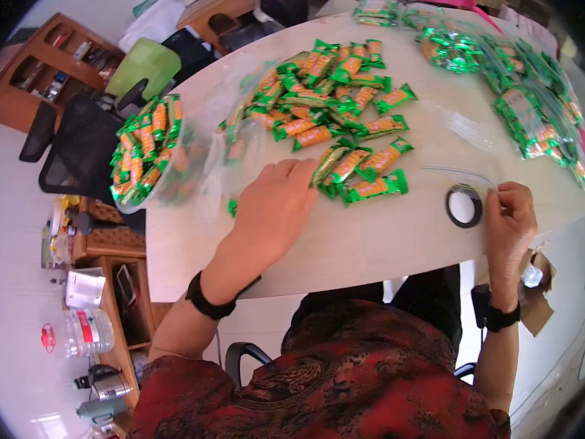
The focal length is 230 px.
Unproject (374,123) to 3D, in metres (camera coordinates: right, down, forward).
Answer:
(0.115, -0.136, 0.279)

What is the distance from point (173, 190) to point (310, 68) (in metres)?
0.322

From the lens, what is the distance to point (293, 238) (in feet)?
0.748

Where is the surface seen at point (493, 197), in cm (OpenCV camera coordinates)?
(25.2, -3.3, 19.5)

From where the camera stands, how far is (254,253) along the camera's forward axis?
0.726 feet

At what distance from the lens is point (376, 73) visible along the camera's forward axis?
11.97 inches

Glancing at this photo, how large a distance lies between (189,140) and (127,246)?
95.7 cm

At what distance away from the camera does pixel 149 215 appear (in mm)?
439

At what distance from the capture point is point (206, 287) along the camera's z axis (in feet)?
0.725

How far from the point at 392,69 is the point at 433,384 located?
480 mm

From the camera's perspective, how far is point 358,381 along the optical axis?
20.9 centimetres

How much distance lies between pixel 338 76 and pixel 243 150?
198 mm

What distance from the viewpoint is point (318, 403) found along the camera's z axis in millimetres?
177

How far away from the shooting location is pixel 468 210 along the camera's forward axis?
23.7 centimetres

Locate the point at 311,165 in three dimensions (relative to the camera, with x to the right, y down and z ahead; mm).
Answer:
(22, -62, 251)

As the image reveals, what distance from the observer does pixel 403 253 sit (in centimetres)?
26.5
